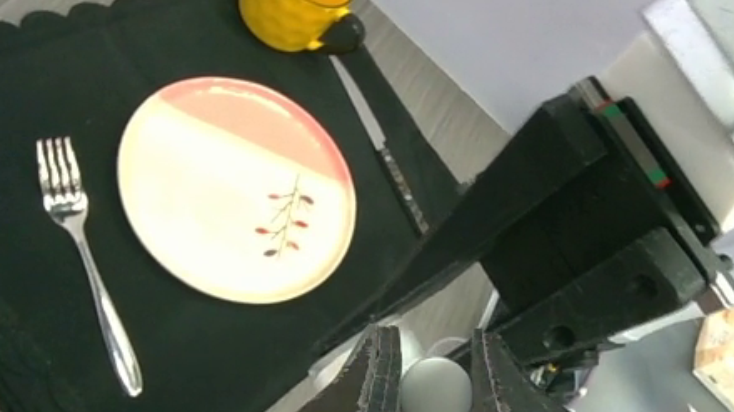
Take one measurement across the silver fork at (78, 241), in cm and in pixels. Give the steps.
Real span ≈ 19.0 cm
Endpoints: (47, 138), (120, 381)
Span in pixels = √((120 - 47)² + (381 - 138)²) = 254 px
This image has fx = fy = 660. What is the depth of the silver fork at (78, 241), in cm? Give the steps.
Distance from the camera = focal length × real span / span in pixels = 660 × 19.0 / 254 = 49.4 cm
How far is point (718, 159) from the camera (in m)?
0.18
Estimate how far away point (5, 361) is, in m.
0.43
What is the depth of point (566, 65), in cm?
78.7
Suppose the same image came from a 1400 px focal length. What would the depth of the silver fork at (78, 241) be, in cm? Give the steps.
Distance from the camera = focal length × real span / span in pixels = 1400 × 19.0 / 254 = 104.7 cm
